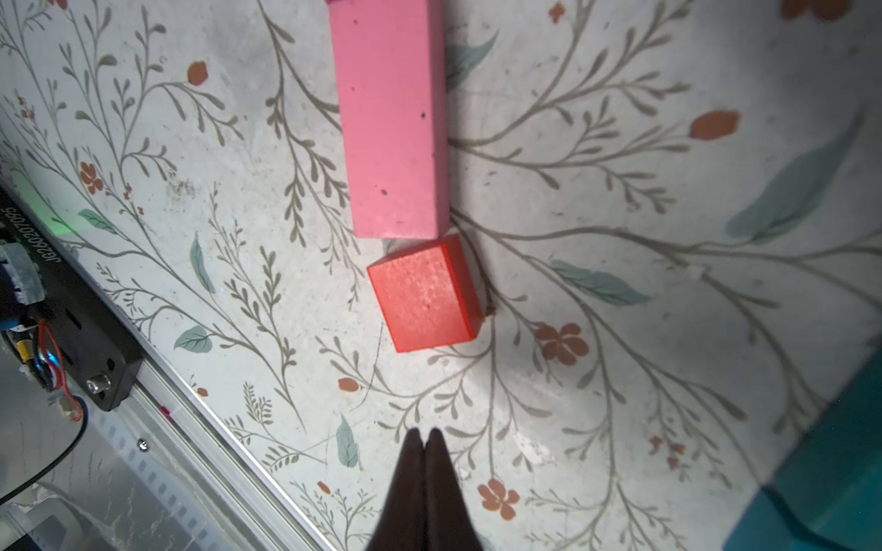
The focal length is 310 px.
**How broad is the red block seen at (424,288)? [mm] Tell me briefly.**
roughly 31 mm

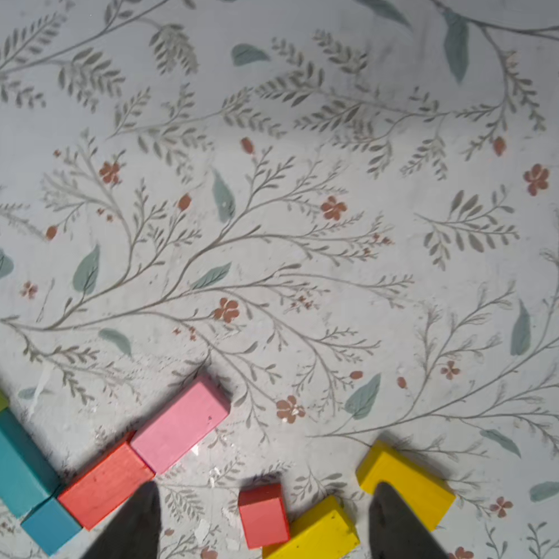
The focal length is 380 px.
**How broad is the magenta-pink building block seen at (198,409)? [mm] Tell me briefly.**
roughly 30 mm

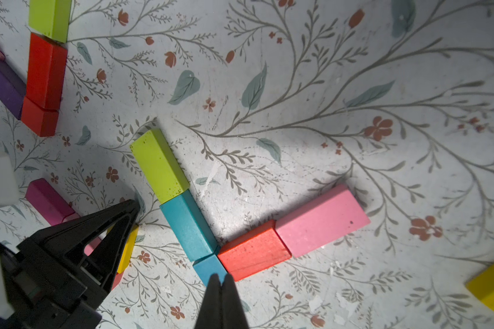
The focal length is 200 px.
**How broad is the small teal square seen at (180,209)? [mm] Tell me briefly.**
roughly 32 mm

